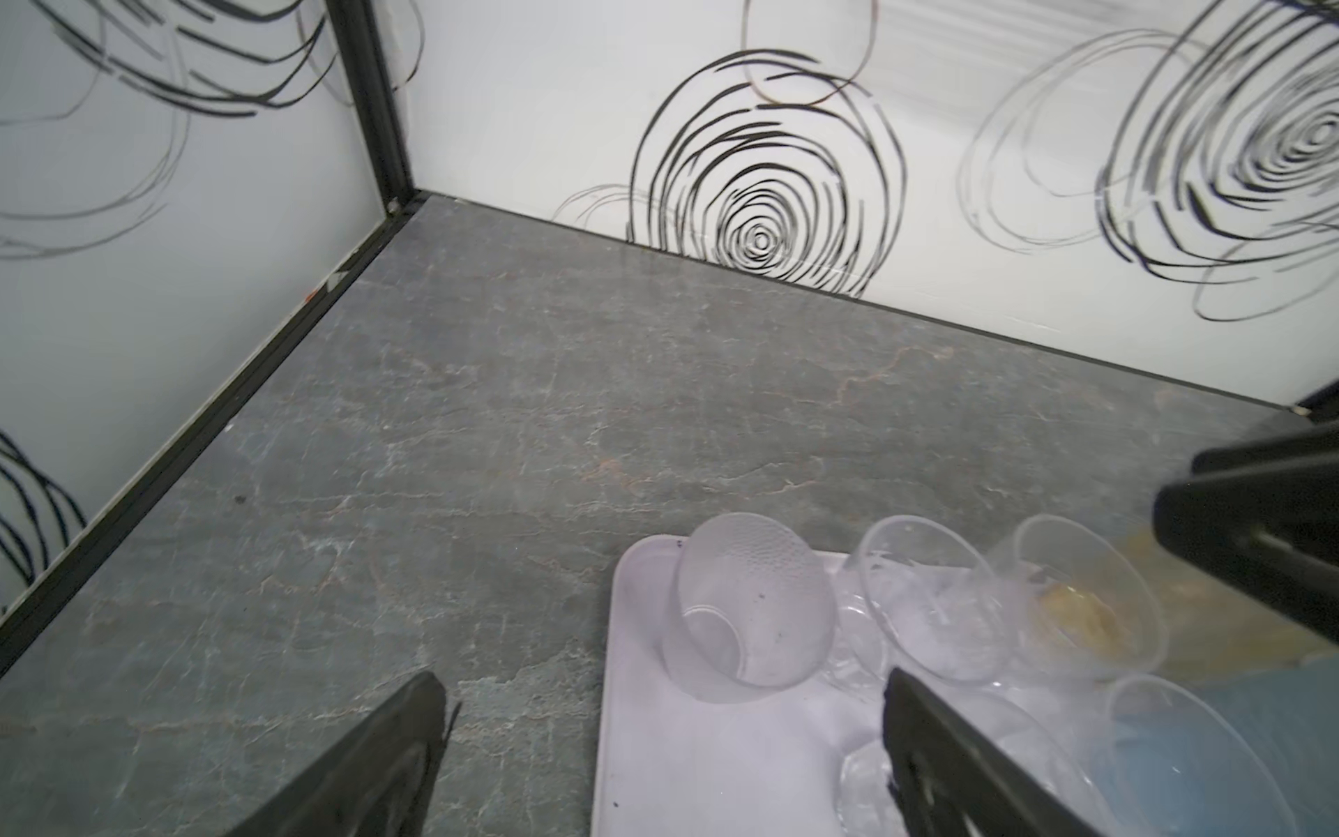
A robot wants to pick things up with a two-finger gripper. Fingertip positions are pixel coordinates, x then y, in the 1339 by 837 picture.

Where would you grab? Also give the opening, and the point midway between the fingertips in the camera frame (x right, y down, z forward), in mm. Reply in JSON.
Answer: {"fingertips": [[674, 550], [807, 693]], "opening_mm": 90, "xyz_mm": [36, 92, 239]}

